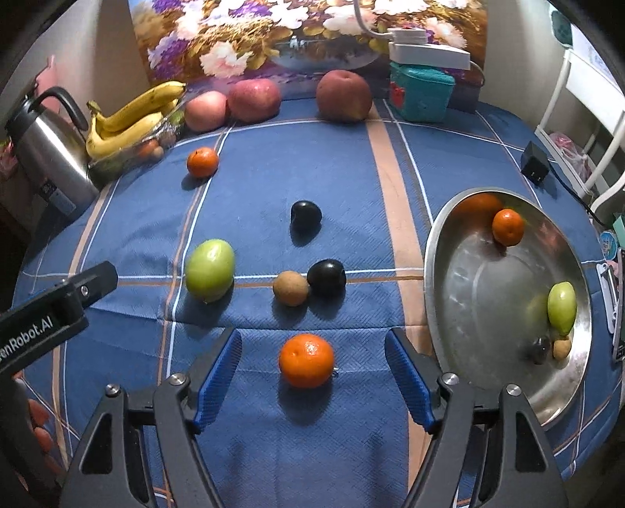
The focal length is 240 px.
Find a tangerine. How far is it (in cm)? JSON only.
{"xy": [307, 357], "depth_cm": 13.9}
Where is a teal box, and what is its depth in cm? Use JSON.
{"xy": [422, 90], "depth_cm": 22.9}
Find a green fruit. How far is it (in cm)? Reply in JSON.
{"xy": [209, 270], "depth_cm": 16.6}
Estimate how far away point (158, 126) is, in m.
0.238
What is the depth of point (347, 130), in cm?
26.8
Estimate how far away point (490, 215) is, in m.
0.191
